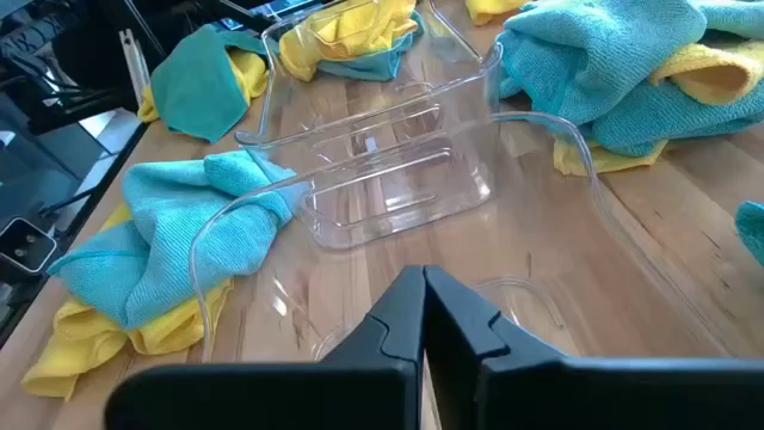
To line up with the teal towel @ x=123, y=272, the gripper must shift left.
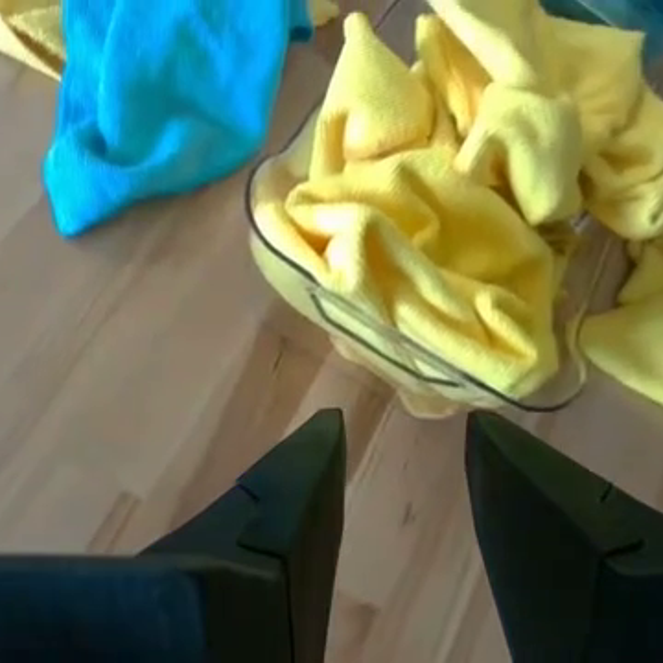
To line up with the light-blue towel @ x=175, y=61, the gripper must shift left.
